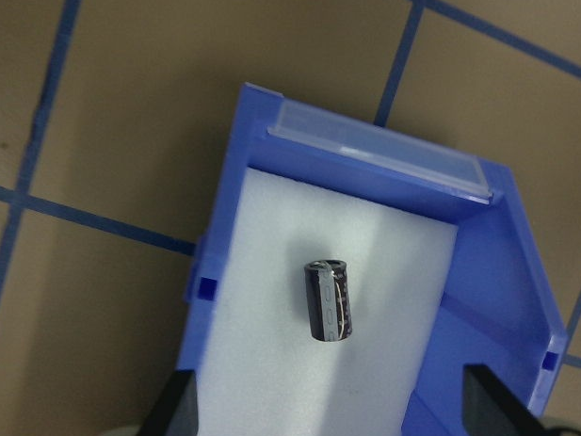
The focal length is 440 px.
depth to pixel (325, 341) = 30.6 centimeters
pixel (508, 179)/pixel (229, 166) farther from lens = pixel (508, 179)
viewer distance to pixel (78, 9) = 27.7 centimeters
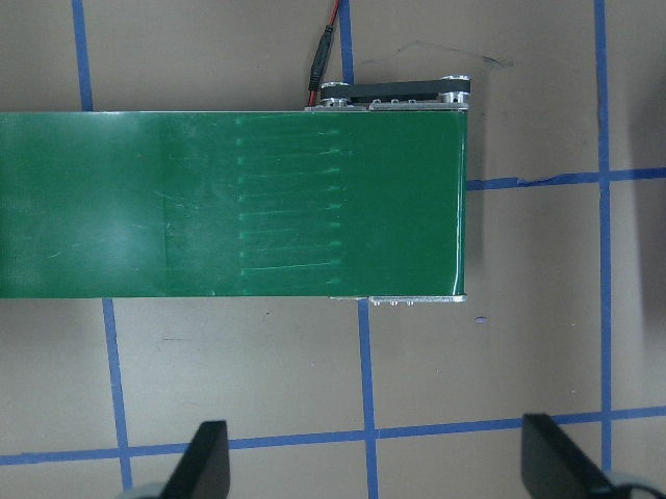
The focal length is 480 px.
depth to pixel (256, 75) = 43.8 centimeters
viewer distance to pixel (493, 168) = 45.4 centimeters
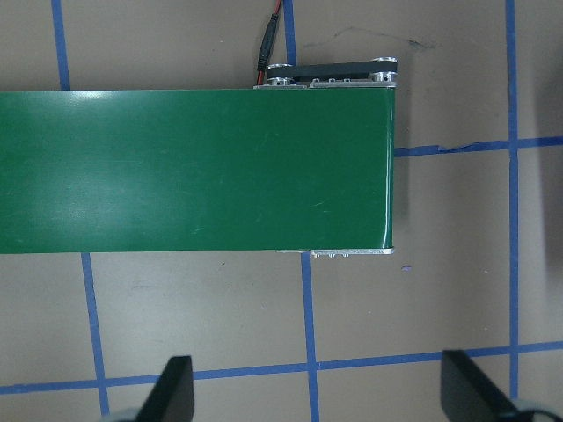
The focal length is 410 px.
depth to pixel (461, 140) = 44.6 centimeters
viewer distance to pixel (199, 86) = 43.0 centimeters
